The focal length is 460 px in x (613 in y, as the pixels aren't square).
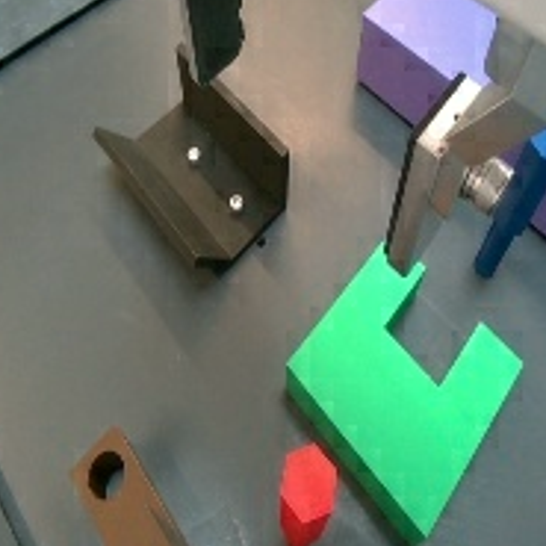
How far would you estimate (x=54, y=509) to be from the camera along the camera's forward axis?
0.27 metres

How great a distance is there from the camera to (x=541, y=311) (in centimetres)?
31.7

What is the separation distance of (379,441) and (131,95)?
298 mm

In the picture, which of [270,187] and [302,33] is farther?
[302,33]

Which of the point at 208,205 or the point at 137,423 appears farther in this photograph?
the point at 208,205

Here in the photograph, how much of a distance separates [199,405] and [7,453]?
0.12m

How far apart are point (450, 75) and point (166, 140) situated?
222 millimetres

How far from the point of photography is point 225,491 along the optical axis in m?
0.28

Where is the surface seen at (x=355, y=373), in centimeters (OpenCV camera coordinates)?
(4.8, 4.4, 27.0)

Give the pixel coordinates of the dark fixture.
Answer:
(199, 178)

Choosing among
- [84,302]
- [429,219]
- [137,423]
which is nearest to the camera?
[429,219]

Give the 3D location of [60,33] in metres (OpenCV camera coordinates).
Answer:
(-0.204, -0.172, 0.432)

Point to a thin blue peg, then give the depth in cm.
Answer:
(515,202), 27.1 cm

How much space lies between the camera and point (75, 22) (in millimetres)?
439

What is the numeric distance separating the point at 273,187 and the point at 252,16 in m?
0.18

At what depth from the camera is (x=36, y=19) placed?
0.42m

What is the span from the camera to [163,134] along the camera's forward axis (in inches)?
14.69

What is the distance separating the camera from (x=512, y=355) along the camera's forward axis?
27.3cm

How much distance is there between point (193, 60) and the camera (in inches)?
6.57
